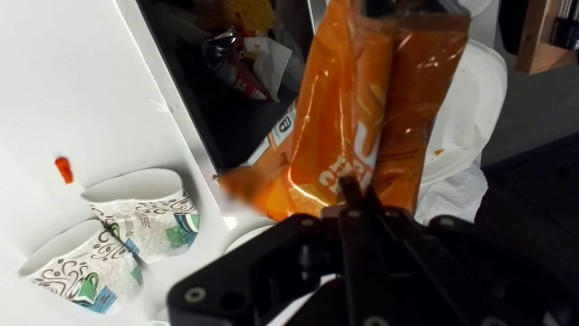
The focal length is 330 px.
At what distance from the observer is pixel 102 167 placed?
0.367m

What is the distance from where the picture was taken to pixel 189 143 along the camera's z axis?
378 millimetres

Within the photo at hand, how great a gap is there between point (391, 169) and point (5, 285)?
0.507m

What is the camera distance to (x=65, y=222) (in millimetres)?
392

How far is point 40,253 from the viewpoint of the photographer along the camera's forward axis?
1.263 ft

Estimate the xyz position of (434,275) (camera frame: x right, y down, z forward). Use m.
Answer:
(0.037, 0.029, 0.087)

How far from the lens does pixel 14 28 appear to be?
28.3 centimetres

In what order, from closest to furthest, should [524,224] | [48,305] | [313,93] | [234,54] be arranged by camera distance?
[313,93]
[48,305]
[234,54]
[524,224]

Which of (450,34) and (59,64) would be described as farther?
(59,64)

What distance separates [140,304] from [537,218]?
163.7 cm

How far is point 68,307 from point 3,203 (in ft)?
0.612

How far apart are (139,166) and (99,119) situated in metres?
0.065

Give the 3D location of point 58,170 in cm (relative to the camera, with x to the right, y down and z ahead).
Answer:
(-24.7, 0.6, 35.2)

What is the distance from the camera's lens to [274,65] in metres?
0.669

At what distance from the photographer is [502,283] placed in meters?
0.104

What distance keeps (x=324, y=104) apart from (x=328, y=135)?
0.015 meters

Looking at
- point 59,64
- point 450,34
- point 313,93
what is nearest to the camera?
point 450,34

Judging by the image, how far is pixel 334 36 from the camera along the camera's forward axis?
0.476 feet

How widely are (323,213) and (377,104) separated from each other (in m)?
0.050

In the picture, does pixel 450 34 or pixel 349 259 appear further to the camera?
pixel 450 34

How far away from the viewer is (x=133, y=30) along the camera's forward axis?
12.03 inches

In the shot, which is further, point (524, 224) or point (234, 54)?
point (524, 224)

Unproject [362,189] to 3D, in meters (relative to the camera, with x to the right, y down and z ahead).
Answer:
(0.032, 0.012, 0.150)
